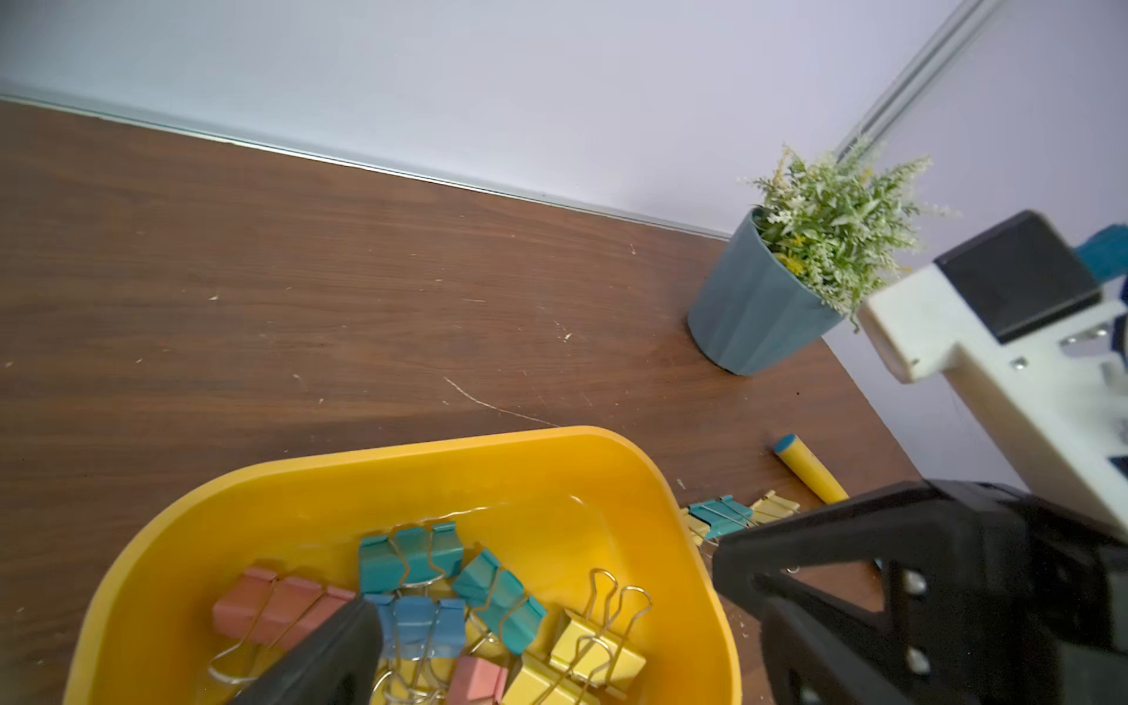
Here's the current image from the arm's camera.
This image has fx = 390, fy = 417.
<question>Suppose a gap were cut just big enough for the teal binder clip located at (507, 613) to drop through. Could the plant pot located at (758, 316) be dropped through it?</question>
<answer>no</answer>
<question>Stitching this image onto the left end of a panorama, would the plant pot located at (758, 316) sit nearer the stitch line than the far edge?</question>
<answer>yes</answer>
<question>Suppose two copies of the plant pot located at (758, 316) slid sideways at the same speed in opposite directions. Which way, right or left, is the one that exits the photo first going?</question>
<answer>right</answer>
